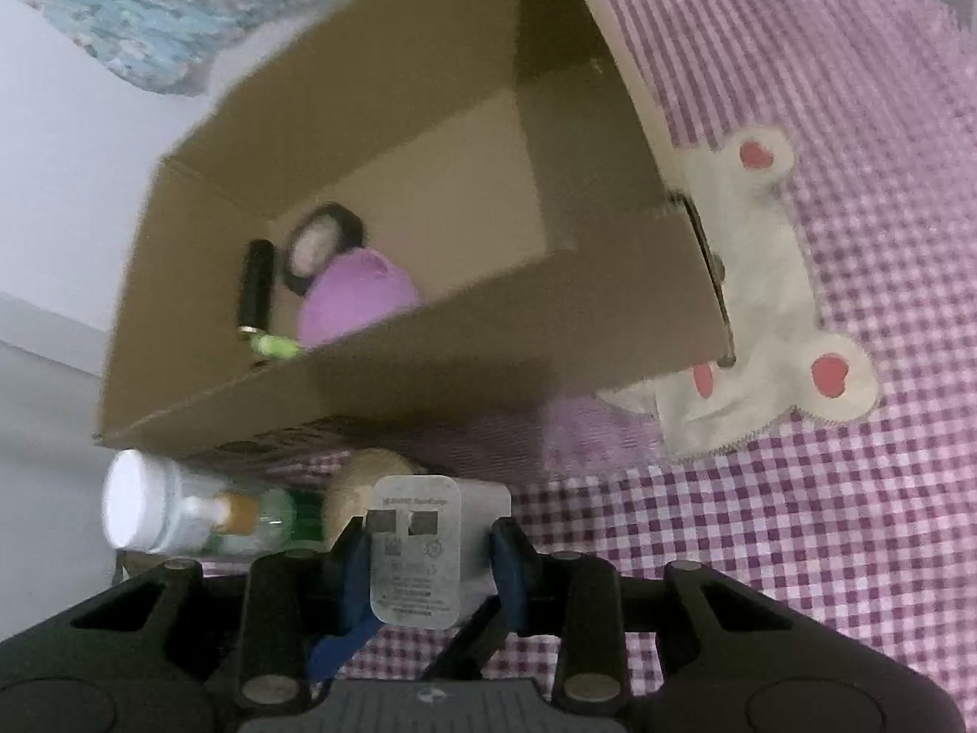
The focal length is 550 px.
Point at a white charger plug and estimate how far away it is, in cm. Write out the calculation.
Pixel: (415, 552)
Edge pixels: (422, 629), (443, 476)
Span in the image = sqrt((443 - 422)^2 + (629 - 476)^2) = 154 px
Physical span: about 3.7 cm
Distance from the camera = focal length * physical span / span in the image = 550 * 3.7 / 154 = 13.2 cm
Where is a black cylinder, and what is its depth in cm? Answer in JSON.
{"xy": [257, 287], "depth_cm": 36.5}
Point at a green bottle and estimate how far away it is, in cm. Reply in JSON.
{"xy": [290, 519], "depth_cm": 24.9}
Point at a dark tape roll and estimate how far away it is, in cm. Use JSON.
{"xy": [319, 243], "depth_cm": 34.2}
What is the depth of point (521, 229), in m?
0.27
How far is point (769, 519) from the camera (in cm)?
17.4
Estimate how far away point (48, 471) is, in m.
0.96
